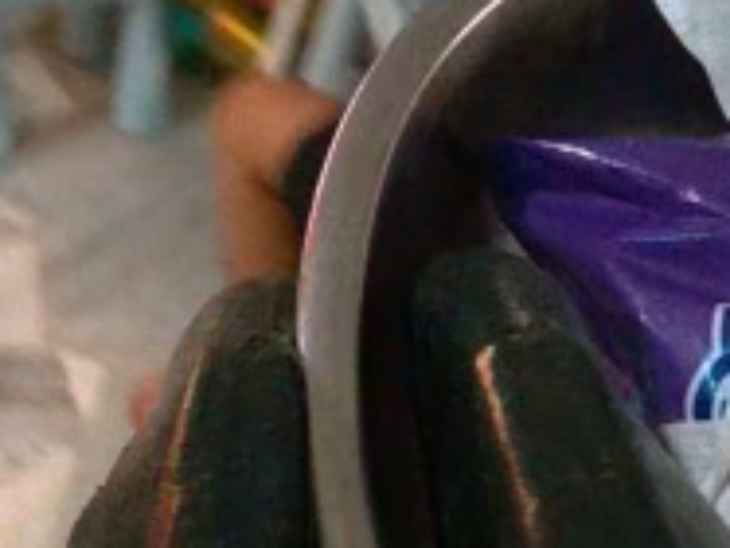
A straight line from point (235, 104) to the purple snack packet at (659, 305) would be 33 inches long.
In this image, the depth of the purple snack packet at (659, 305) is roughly 4 inches.
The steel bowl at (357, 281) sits 3 inches from the camera.
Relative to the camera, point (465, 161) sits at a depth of 5 inches.
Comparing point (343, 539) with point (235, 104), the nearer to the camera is point (343, 539).
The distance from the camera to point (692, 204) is 4 inches.
